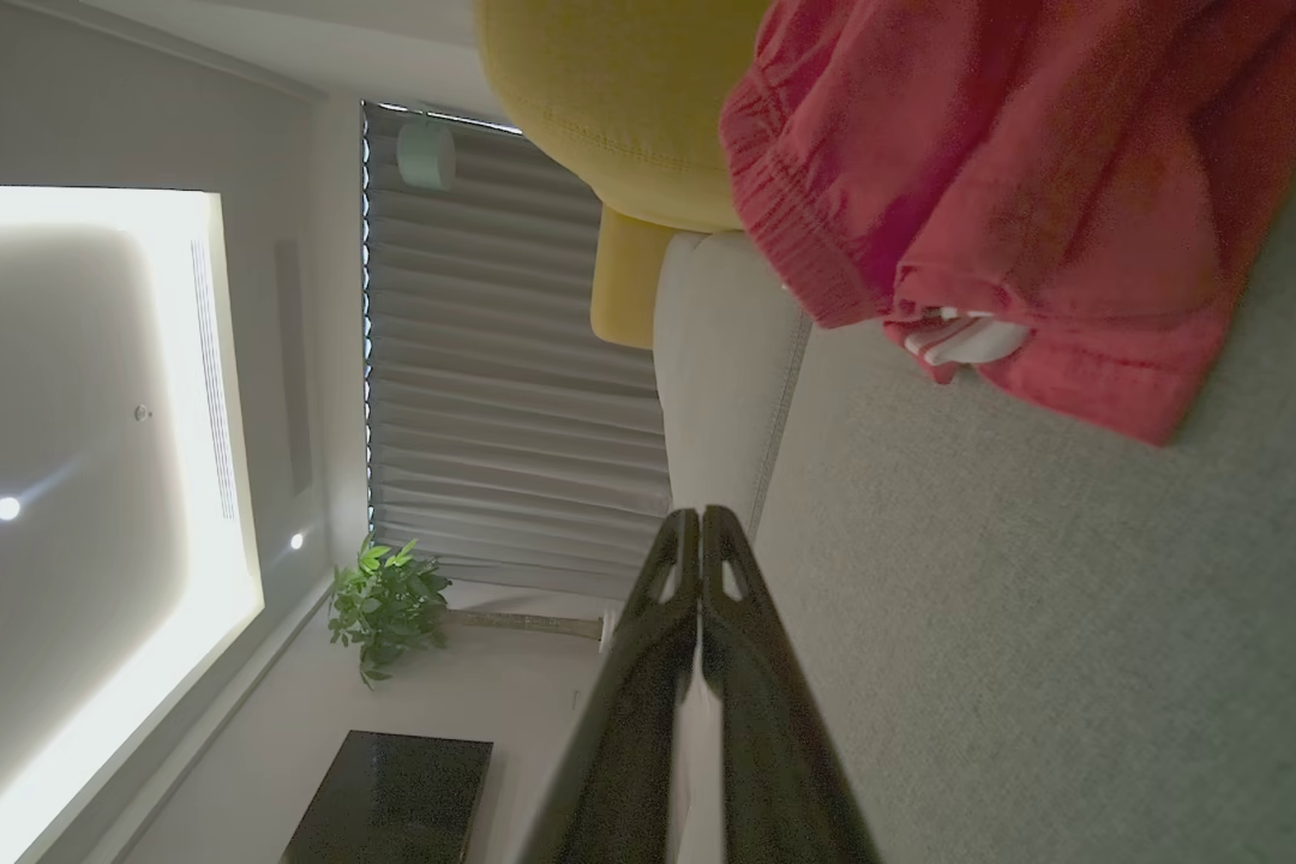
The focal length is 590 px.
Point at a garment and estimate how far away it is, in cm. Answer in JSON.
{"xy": [1011, 157], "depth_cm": 11.2}
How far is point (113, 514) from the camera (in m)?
2.400
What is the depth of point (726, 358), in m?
0.796
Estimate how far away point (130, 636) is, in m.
2.530
